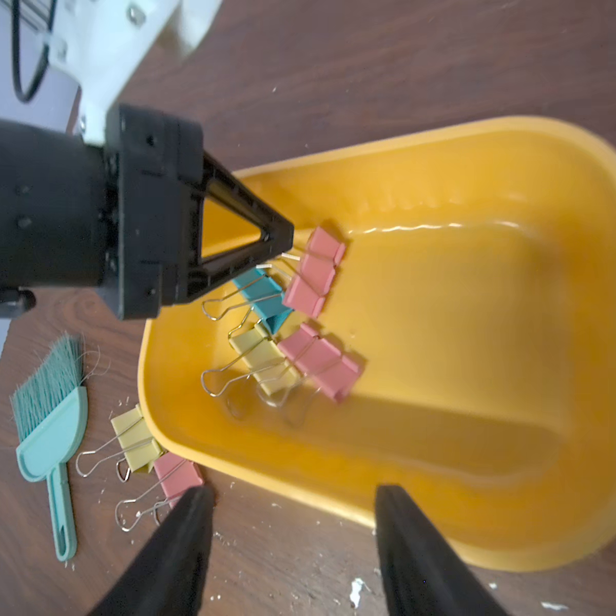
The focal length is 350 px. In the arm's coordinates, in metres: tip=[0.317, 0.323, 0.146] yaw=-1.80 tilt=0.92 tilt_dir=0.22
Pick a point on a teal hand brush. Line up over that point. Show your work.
Teal hand brush: at (49, 401)
Spot straight below the gripper: (380, 475)
Error right in the picture ≈ -0.362 m
Error up in the picture ≈ 0.051 m
Picture right, in the arm's axes = (cos(yaw), sin(yaw)) = (cos(-1.80), sin(-1.80)) = (-0.227, -0.974)
Picture up, in the arm's axes = (-sin(yaw), cos(yaw)) = (0.974, -0.227)
Move = error right × picture right + error up × picture up = -0.362 × (-0.227, -0.974) + 0.051 × (0.974, -0.227) = (0.132, 0.341) m
Target = tip + move = (0.317, 0.323) + (0.132, 0.341) = (0.449, 0.664) m
Distance to move = √(0.132² + 0.341²) = 0.366 m
Already lined up (within 0.02 m)? 0.366 ≥ 0.02, so no
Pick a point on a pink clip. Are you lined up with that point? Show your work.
Pink clip: at (178, 476)
Spot straight below the gripper: (380, 475)
Error right in the picture ≈ -0.154 m
Error up in the picture ≈ -0.009 m
Picture right, in the arm's axes = (cos(yaw), sin(yaw)) = (cos(-1.80), sin(-1.80)) = (-0.227, -0.974)
Picture up, in the arm's axes = (-sin(yaw), cos(yaw)) = (0.974, -0.227)
Move = error right × picture right + error up × picture up = -0.154 × (-0.227, -0.974) + (-0.009) × (0.974, -0.227) = (0.026, 0.152) m
Target = tip + move = (0.317, 0.323) + (0.026, 0.152) = (0.343, 0.475) m
Distance to move = √(0.026² + 0.152²) = 0.154 m
Lined up (within 0.02 m)? 0.154 ≥ 0.02, so no
